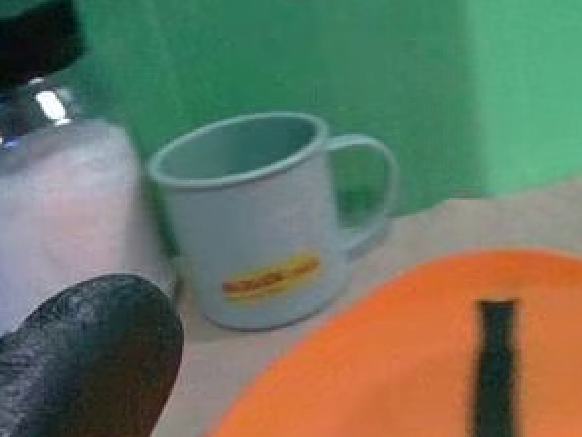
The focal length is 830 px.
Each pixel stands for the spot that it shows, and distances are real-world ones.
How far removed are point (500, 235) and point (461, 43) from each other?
10.5cm

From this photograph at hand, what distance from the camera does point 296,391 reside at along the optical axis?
0.333m

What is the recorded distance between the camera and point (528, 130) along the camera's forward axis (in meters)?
0.463

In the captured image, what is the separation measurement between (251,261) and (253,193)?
33 millimetres

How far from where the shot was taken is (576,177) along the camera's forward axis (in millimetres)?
474

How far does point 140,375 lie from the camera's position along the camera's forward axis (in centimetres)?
8.9

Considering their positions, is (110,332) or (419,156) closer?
(110,332)

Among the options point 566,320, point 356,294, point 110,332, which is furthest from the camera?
point 356,294

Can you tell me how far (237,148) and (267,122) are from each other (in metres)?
0.021

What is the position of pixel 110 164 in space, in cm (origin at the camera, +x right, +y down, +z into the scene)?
(-8.2, -2.4, 38.6)

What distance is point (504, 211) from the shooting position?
45.5cm

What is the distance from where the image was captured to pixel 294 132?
427 millimetres

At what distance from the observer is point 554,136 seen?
46.7 cm

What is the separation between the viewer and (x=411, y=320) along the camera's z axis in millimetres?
362

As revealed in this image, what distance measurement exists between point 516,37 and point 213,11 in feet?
0.529

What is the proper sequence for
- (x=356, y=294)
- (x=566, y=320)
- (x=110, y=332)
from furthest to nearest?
(x=356, y=294)
(x=566, y=320)
(x=110, y=332)

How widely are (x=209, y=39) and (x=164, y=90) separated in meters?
0.035

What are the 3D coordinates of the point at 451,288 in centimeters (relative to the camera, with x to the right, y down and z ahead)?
(7.5, 3.3, 37.6)

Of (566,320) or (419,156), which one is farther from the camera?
(419,156)

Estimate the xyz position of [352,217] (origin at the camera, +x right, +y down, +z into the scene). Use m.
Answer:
(0.035, 0.000, 0.463)

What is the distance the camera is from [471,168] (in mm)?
470

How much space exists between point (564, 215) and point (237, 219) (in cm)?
18.5

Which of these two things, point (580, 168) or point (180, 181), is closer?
point (180, 181)
